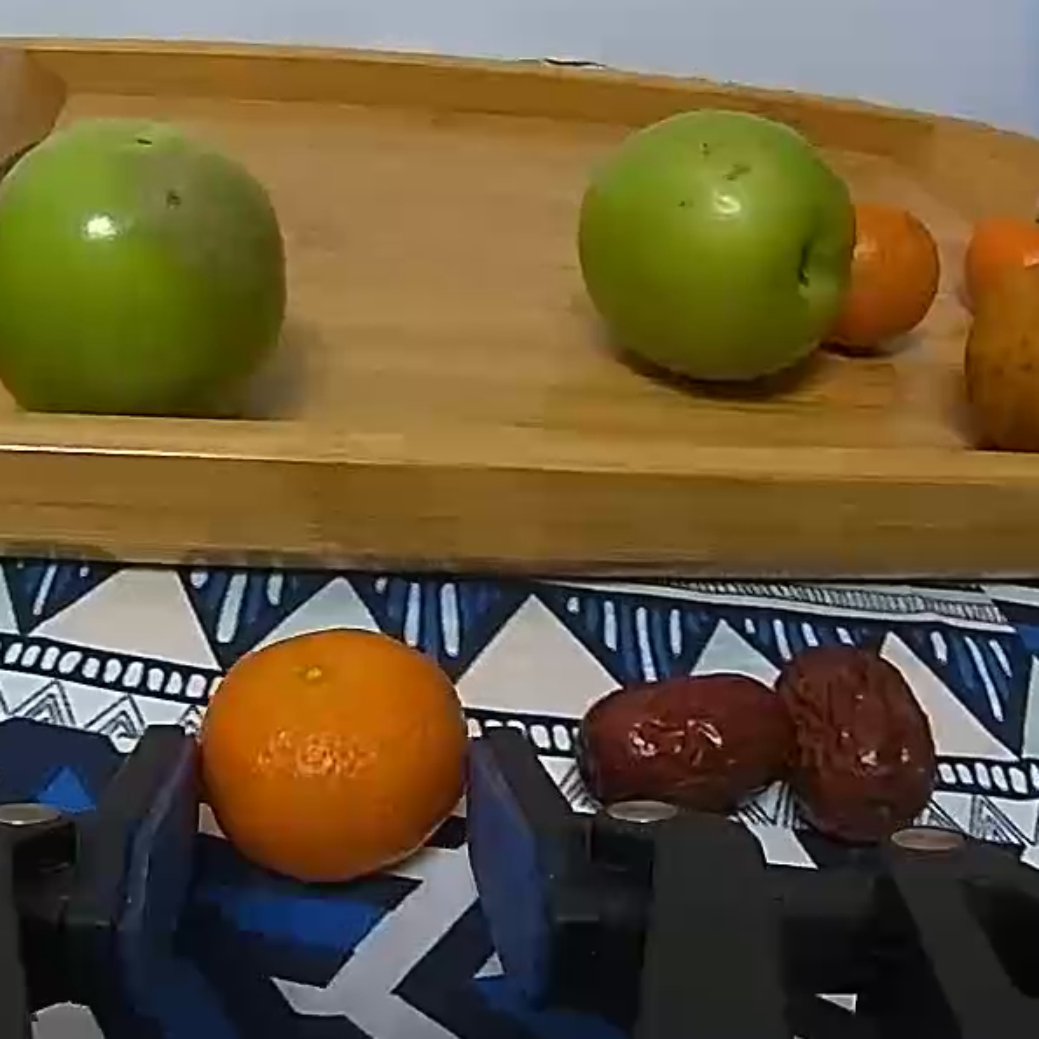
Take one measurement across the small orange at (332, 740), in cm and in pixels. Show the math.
Real size ≈ 3.1 cm
Endpoints: (332, 631), (332, 880)
Size in pixels = 880 − 631 = 249 px
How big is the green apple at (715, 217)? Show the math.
Real size ≈ 5.5 cm
Endpoints: (715, 112), (715, 381)
Size in pixels = 381 − 112 = 269 px
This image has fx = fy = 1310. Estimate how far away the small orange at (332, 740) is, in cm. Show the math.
Depth = focal length × real size ÷ size in pixels = 1310 × 3.1 ÷ 249 = 16.3 cm
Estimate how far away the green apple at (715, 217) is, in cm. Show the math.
Depth = focal length × real size ÷ size in pixels = 1310 × 5.5 ÷ 269 = 26.8 cm
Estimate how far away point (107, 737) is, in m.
0.19
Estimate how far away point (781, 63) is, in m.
0.65
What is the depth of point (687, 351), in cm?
25.5
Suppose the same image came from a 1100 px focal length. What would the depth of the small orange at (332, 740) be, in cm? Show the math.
Depth = focal length × real size ÷ size in pixels = 1100 × 3.1 ÷ 249 = 13.7 cm
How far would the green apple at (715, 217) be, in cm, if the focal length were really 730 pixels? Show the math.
Depth = focal length × real size ÷ size in pixels = 730 × 5.5 ÷ 269 = 14.9 cm
